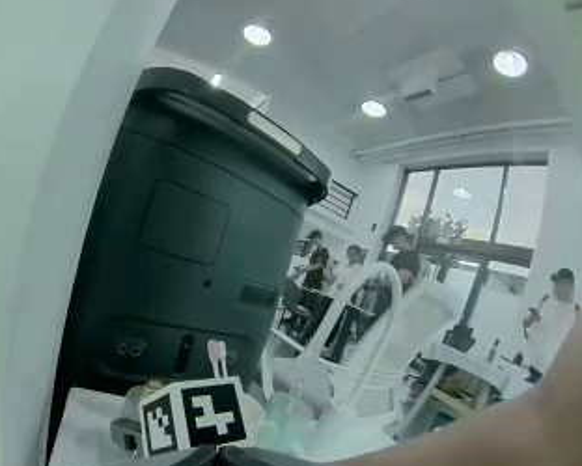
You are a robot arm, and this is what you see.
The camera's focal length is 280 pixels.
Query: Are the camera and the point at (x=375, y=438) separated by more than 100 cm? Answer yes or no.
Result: no
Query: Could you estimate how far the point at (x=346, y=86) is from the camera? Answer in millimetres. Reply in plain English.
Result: The point at (x=346, y=86) has a depth from the camera of 5644 mm.
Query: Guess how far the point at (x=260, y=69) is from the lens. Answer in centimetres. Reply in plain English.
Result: The estimated depth of the point at (x=260, y=69) from the camera is 547.1 cm.
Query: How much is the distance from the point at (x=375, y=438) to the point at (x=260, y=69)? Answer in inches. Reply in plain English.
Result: distance from the point at (x=375, y=438) to the point at (x=260, y=69) is roughly 243.5 in
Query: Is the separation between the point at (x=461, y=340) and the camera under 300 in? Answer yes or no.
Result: yes
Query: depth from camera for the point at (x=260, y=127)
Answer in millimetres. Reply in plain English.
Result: Along the camera's viewing axis, the point at (x=260, y=127) is 506 mm out.
